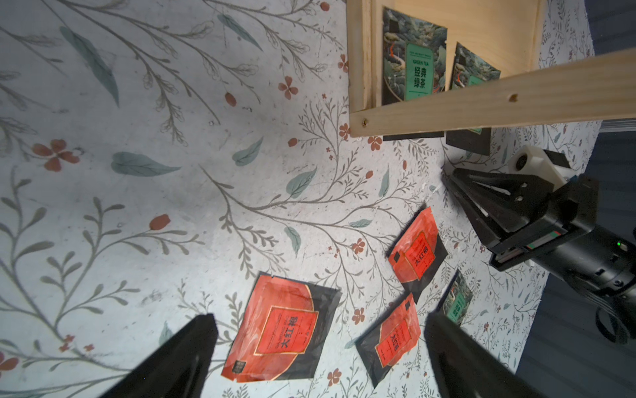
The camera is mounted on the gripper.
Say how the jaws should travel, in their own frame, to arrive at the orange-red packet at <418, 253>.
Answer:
11.8 cm to the right, then 8.3 cm down, then 14.2 cm forward
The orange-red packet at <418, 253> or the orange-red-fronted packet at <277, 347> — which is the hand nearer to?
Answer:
orange-red-fronted packet
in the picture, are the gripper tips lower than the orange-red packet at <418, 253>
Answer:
yes
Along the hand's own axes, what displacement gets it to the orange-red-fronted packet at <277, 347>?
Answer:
3.4 cm to the left, then 10.1 cm down, then 5.2 cm forward
